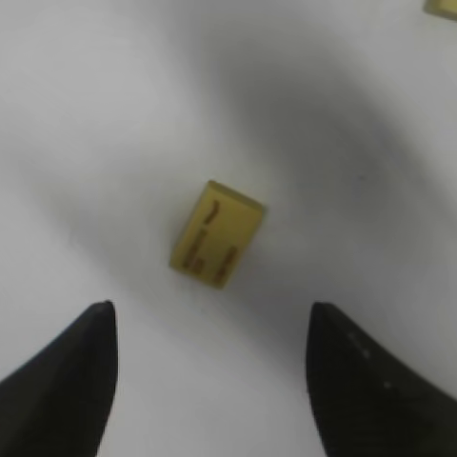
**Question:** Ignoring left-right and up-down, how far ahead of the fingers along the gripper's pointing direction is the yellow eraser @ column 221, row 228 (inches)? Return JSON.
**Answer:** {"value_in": 1.9}

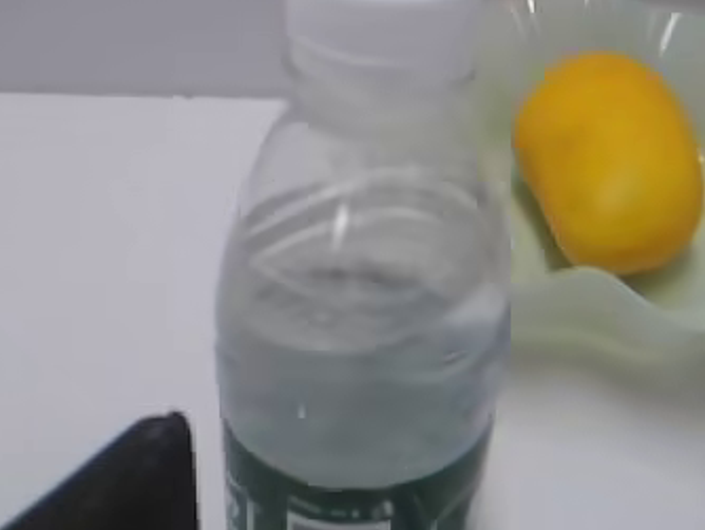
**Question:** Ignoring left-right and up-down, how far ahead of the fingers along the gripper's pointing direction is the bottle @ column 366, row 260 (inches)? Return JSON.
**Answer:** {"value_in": 2.6}

